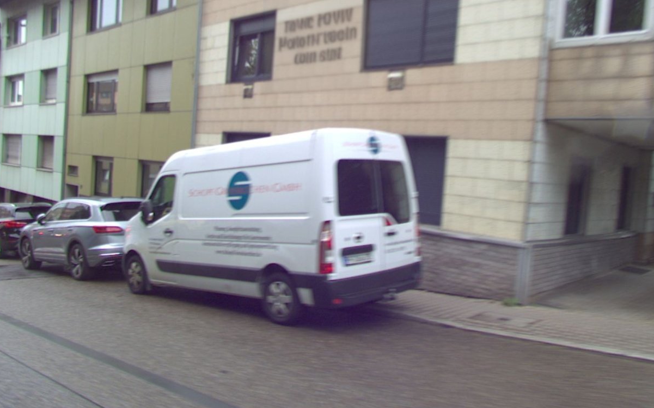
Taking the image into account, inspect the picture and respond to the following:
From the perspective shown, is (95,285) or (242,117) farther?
(242,117)

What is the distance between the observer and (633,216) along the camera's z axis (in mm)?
12076

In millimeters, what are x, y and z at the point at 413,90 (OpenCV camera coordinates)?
(1513, -1922, 9420)

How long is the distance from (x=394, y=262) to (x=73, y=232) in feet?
24.4

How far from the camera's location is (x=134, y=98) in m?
16.6

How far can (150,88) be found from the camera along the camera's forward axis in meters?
16.3

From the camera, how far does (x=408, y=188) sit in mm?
7470

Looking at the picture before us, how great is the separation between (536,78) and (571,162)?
1.80 m

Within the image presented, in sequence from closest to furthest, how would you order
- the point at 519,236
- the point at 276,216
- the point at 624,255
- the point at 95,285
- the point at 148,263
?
the point at 276,216 < the point at 519,236 < the point at 148,263 < the point at 95,285 < the point at 624,255

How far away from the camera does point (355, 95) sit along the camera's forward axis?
34.0ft

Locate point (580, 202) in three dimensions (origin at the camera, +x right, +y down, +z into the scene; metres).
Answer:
(4.69, -0.02, 9.97)

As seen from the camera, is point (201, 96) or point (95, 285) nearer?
point (95, 285)

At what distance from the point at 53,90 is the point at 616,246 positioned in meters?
20.7

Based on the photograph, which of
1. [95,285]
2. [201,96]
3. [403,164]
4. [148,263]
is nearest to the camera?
[403,164]

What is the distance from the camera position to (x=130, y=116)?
659 inches

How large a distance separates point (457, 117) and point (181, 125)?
8507mm

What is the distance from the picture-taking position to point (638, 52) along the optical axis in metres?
7.23

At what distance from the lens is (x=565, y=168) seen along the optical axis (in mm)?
8846

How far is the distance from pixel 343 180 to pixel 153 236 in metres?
3.94

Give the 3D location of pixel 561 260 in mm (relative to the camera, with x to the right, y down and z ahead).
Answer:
(3843, 899, 8866)

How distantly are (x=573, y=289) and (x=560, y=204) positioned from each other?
1570 mm

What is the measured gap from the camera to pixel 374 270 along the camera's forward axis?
6780 millimetres
